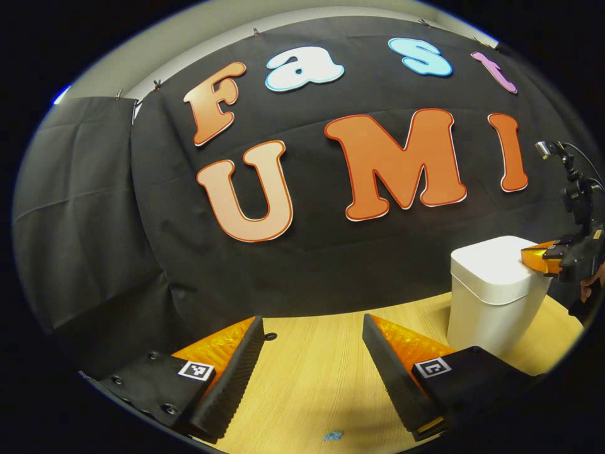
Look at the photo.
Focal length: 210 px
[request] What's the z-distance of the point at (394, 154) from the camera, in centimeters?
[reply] 40.8 centimeters, roughly.
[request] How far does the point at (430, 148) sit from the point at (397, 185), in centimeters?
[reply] roughly 14.2 centimeters
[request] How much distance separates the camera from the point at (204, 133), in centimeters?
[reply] Depth: 48.1 centimeters.
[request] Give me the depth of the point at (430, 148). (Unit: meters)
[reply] Maybe 0.383 meters.
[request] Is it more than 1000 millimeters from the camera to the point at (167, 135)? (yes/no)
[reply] No.
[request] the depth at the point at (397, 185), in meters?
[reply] Depth: 0.430 meters.
